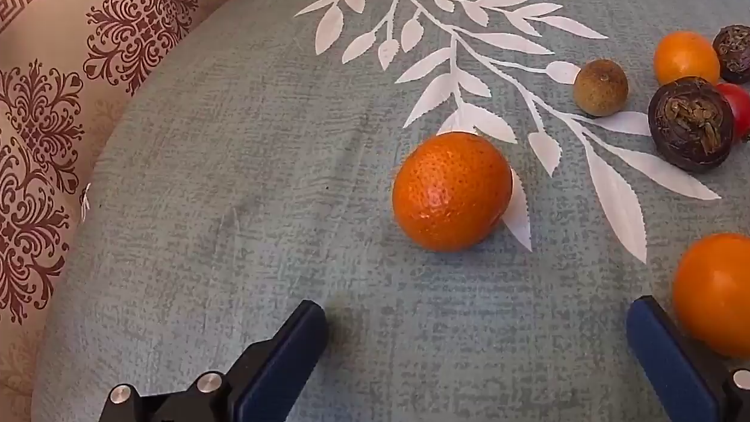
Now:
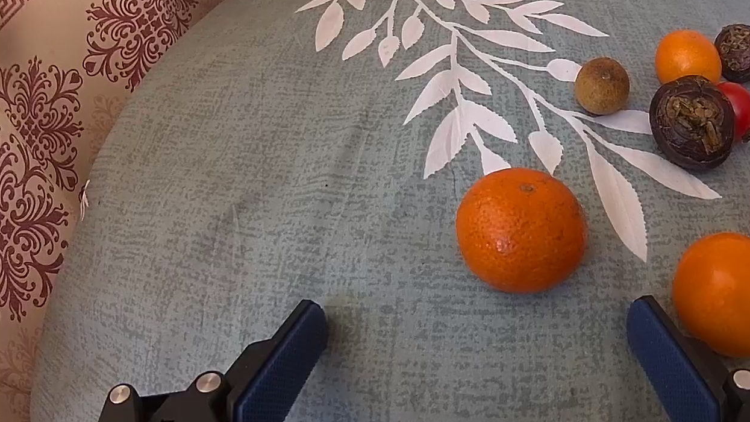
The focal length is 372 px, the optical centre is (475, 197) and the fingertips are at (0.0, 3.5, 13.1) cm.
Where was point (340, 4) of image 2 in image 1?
[340, 7]
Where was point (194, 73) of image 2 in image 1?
[195, 76]
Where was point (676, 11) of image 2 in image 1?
[675, 12]
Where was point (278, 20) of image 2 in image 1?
[278, 23]
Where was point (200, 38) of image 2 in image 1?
[200, 42]
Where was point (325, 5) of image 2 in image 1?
[325, 9]
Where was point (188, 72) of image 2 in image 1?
[189, 75]
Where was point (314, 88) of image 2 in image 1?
[314, 92]
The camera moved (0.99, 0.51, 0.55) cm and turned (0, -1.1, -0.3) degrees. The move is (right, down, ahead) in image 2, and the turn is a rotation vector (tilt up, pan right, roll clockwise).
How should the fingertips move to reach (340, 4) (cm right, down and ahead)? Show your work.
Match in image 1: (340, 7)
Lens distortion: too large to triangulate
Depth by eye ≈ 22.5 cm
Right of the camera ≈ -9.5 cm
Down from the camera ≈ -13.6 cm
From the fingertips = (right, down, depth) − fingertips = (-9.5, -13.6, 22.5) − (0.0, 3.5, 13.1) = (-9.5, -17.1, 9.4) cm
If I closed now, would that point be between the fingertips? no
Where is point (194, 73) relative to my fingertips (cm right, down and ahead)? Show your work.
Match in image 1: (195, 76)
Lens distortion: too large to triangulate
Depth by eye ≈ 17.6 cm
Right of the camera ≈ -17.7 cm
Down from the camera ≈ -7.9 cm
From the fingertips = (right, down, depth) − fingertips = (-17.7, -7.9, 17.6) − (0.0, 3.5, 13.1) = (-17.7, -11.4, 4.5) cm
If I closed now, would that point be between the fingertips? no
